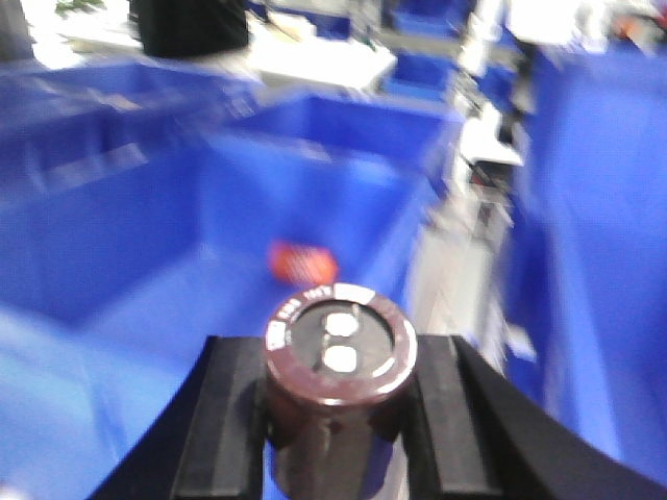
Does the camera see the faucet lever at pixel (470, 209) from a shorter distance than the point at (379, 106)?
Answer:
The camera can't see the faucet lever from here.
Quick one: depth of the open blue bin at pixel (126, 240)?
Answer:
0.579 metres.
